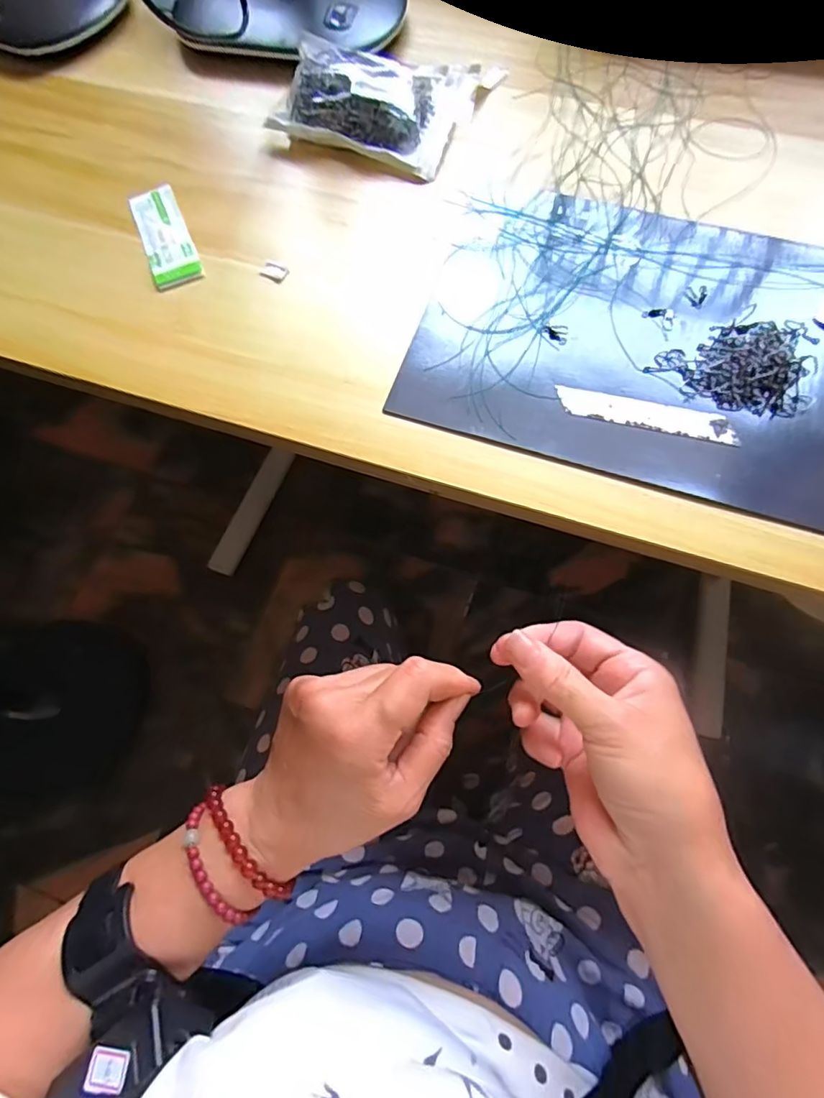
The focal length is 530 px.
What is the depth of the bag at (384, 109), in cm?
38.3
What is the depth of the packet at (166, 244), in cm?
35.9
